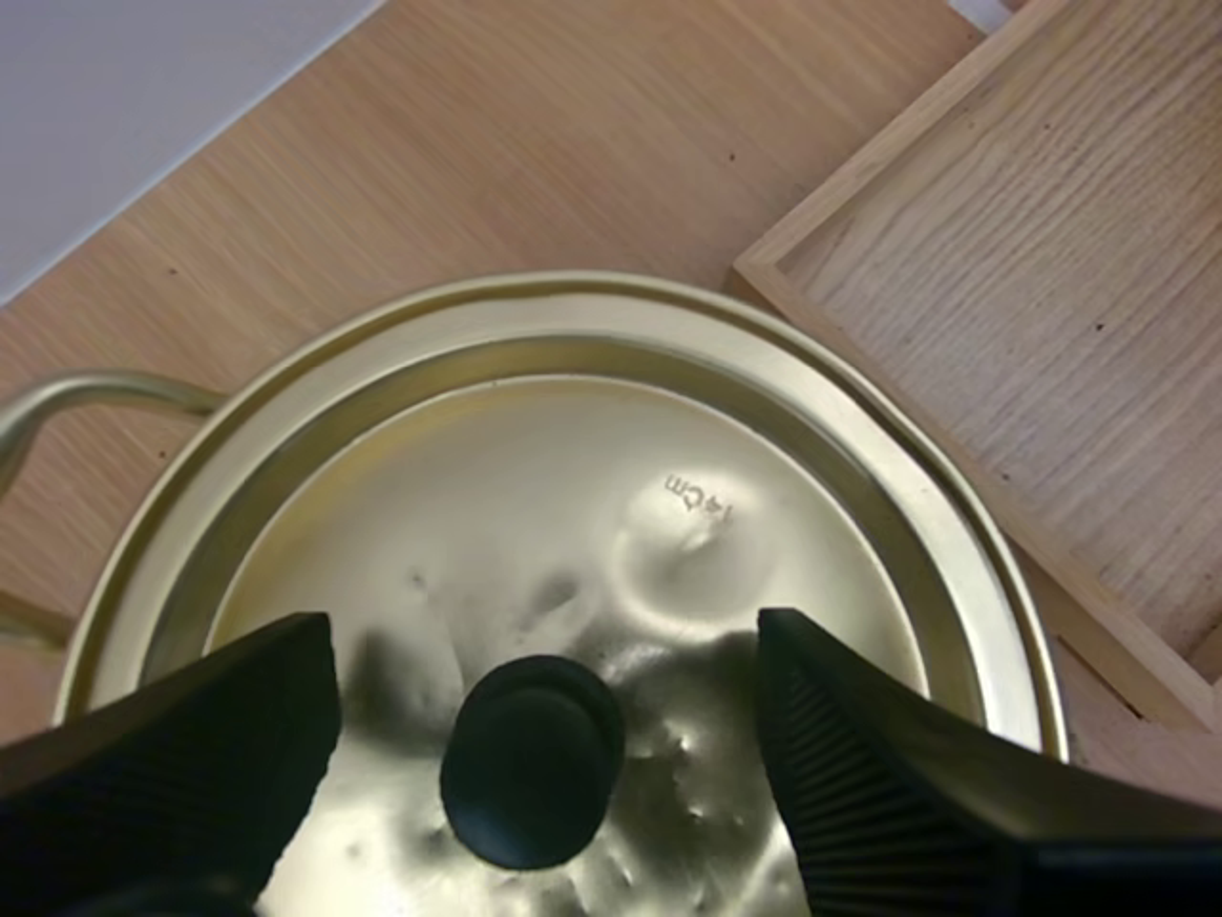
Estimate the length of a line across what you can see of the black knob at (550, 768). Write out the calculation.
True size ~ 2.3 cm
Opposite edges: (450, 735), (611, 789)
Apparent size = sqrt((611 - 450)**2 + (789 - 735)**2) = 170 px
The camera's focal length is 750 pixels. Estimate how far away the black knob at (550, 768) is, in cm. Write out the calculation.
Distance = focal length * true size / apparent size = 750 * 2.3 / 170 = 10.1 cm
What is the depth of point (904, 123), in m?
0.201
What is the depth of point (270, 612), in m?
0.135
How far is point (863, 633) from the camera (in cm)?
13.2
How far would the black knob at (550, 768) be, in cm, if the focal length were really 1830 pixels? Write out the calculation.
Distance = focal length * true size / apparent size = 1830 * 2.3 / 170 = 24.8 cm
